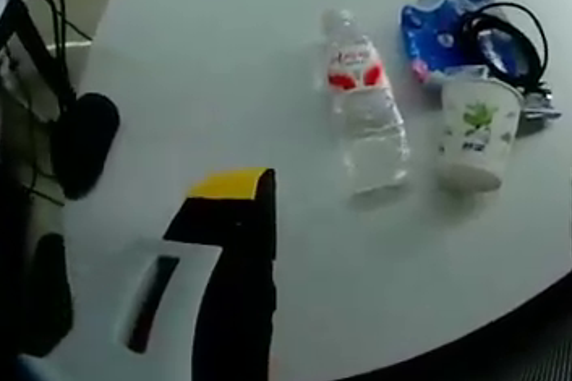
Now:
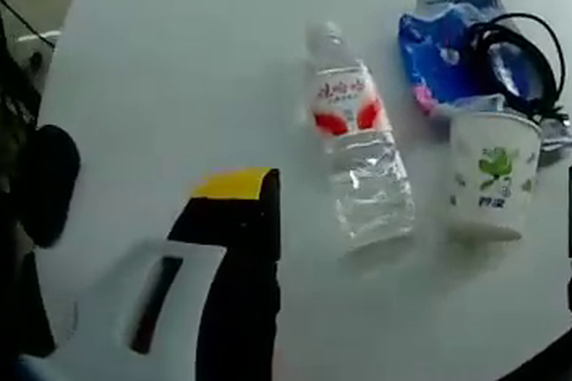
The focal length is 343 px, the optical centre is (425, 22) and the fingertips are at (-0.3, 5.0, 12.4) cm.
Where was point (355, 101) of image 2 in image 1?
[362, 65]
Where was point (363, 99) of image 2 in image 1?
[369, 64]
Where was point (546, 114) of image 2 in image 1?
[531, 88]
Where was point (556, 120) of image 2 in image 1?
[540, 94]
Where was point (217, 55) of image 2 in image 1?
[243, 39]
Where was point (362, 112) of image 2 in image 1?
[367, 73]
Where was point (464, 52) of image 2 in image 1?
[457, 36]
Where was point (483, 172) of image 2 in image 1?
[467, 123]
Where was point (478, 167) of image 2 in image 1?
[463, 119]
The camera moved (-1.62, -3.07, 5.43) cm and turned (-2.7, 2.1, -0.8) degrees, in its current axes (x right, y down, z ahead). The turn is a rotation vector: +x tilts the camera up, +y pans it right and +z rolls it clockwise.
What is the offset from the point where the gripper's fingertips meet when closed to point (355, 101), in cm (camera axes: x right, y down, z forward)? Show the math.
Same point in image 1: (362, 65)
Lens distortion: small
Without the rotation = (362, 65) rotated by (2.7, -2.1, 0.8) degrees = (349, 48)
Disparity in y = 48 − 101 = -53 px
Pixels from centre = 48 − 22 = 26 px
Depth = (focal length × move down − pixels from centre × move ahead) / disparity = (343 × (-3.07) − 26 × 5.43) / (-53) = (-1053.01 − 141.18) / (-53) = -1194.19 / (-53) = 22.5 cm
Right of the camera ≈ -4.7 cm
Down from the camera ≈ 5.4 cm
Offset = (right, down, depth) − fingertips = (-4.7, 5.4, 22.5) − (-0.3, 5.0, 12.4) = (-4.4, 0.4, 10.1) cm
Between the fingers? no
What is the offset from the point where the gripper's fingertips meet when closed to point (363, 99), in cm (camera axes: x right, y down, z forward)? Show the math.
Same point in image 1: (369, 64)
Lens distortion: small
Without the rotation = (369, 64) rotated by (2.7, -2.1, 0.8) degrees = (356, 47)
Disparity in y = 47 − 99 = -52 px
Pixels from centre = 47 − 22 = 25 px
Depth = (focal length × move down − pixels from centre × move ahead) / disparity = (343 × (-3.07) − 25 × 5.43) / (-52) = (-1053.01 − 135.75) / (-52) = -1188.76 / (-52) = 22.9 cm
Right of the camera ≈ -4.2 cm
Down from the camera ≈ 5.3 cm
Offset = (right, down, depth) − fingertips = (-4.2, 5.3, 22.9) − (-0.3, 5.0, 12.4) = (-3.9, 0.3, 10.5) cm
Between the fingers? no
